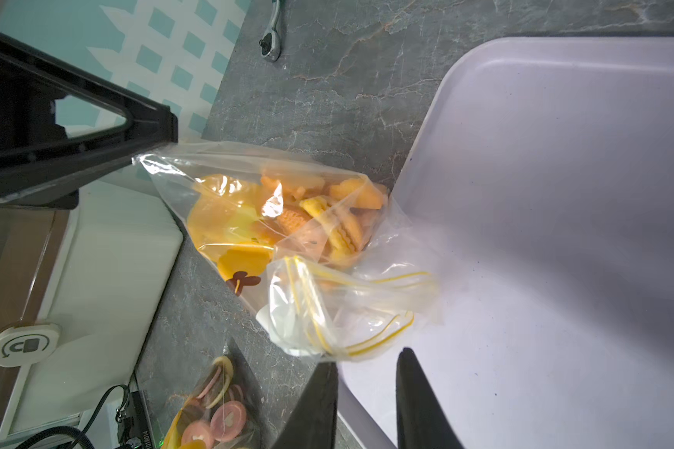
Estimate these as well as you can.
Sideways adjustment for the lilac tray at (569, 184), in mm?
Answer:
right by 115mm
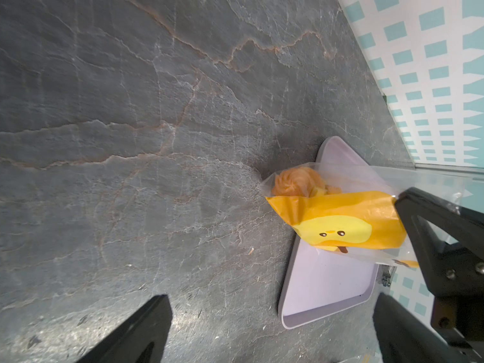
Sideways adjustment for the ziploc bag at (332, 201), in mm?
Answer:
right by 58mm
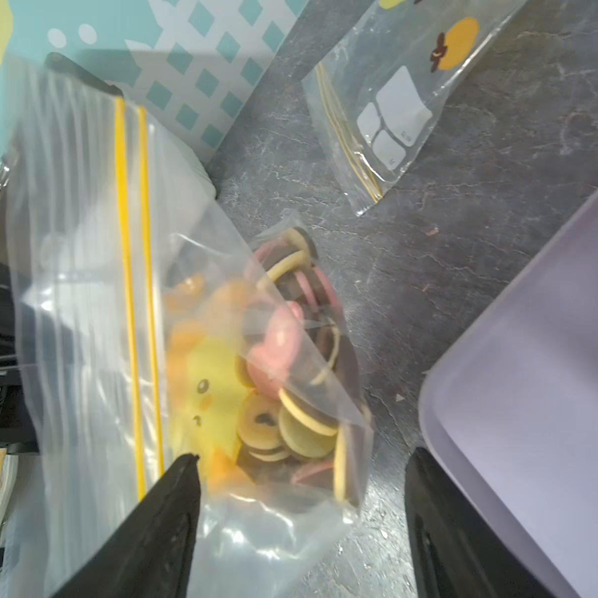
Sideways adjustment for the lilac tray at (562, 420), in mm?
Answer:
right by 132mm
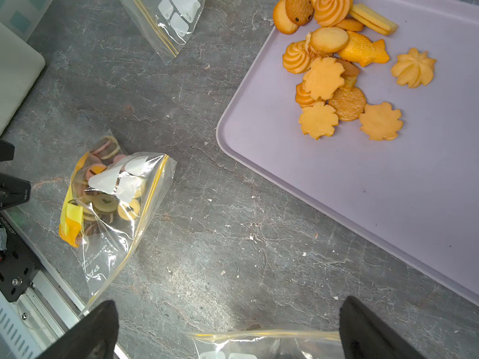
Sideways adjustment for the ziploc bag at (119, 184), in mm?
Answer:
left by 117mm
